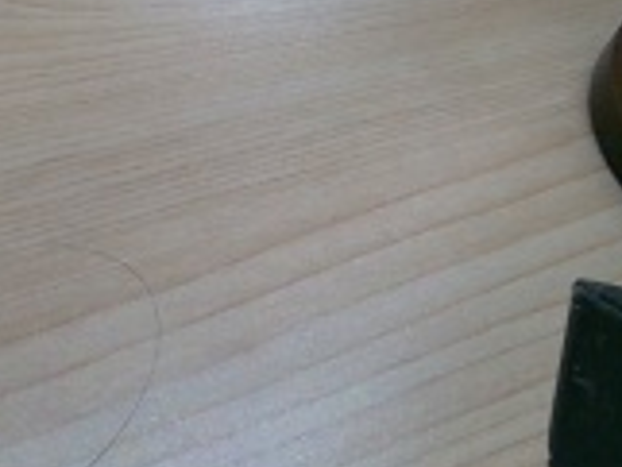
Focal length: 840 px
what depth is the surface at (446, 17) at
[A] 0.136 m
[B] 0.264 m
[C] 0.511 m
B
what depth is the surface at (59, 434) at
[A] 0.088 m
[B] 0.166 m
B
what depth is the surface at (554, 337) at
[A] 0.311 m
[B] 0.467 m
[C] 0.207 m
C
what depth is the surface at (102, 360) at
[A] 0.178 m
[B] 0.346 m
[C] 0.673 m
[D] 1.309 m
A
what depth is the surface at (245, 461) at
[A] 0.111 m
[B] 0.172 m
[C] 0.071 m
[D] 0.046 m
B
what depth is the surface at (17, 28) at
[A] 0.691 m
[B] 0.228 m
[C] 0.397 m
B
